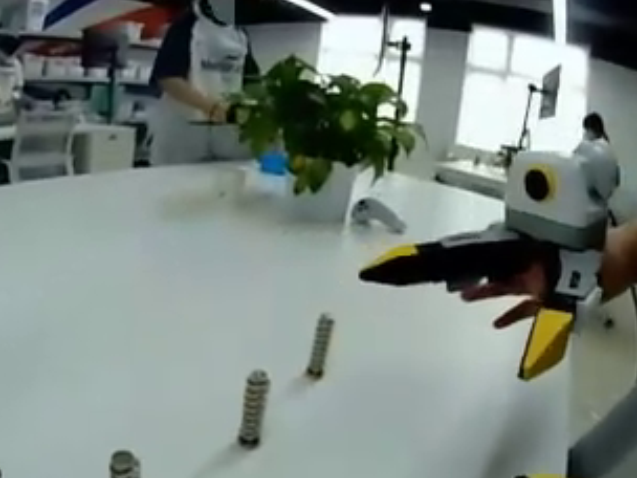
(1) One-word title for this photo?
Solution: Workshop
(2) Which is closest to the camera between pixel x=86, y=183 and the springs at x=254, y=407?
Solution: The springs at x=254, y=407.
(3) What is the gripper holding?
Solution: The gripper isn't holding anything.
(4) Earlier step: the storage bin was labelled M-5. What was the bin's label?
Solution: The bin was labelled M-5.
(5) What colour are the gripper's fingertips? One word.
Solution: Yellow
